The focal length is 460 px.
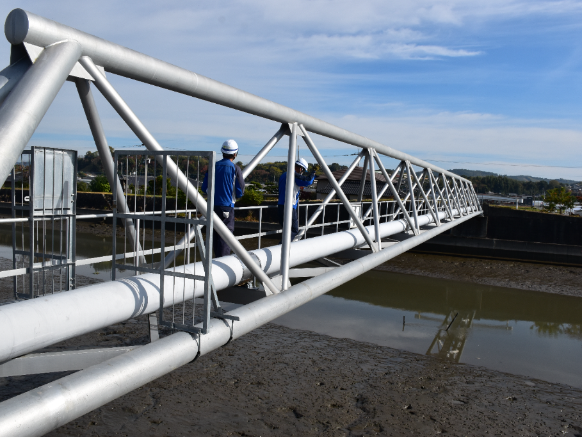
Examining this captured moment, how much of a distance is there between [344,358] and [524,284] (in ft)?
39.0

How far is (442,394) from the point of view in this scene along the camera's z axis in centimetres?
753

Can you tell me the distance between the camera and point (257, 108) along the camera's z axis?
377 centimetres

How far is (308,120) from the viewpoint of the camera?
4572mm

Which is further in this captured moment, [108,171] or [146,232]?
[146,232]

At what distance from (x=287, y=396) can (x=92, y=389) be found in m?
5.18

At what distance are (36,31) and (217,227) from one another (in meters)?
1.40

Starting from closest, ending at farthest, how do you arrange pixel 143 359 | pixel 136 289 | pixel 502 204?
pixel 143 359
pixel 136 289
pixel 502 204

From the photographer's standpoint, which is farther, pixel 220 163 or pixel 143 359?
pixel 220 163

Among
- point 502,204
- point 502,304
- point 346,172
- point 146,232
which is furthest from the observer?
point 502,204

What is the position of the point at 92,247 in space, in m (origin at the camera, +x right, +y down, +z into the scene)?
(-9.48, 1.36, 22.30)

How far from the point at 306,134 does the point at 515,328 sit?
416 inches

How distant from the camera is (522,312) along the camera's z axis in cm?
1408

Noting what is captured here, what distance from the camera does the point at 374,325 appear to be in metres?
11.7

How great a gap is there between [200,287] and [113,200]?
891mm

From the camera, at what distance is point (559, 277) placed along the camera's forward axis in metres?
18.4

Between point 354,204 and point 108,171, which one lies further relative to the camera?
point 354,204

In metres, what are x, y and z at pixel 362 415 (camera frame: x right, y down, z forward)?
(1.01, 2.78, 6.50)

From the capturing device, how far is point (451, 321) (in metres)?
12.6

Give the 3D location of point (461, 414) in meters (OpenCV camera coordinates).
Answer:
(2.52, 2.91, 6.79)

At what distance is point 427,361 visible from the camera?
29.9 feet

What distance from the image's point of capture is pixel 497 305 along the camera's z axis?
48.4 ft

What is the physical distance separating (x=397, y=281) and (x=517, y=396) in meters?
9.75
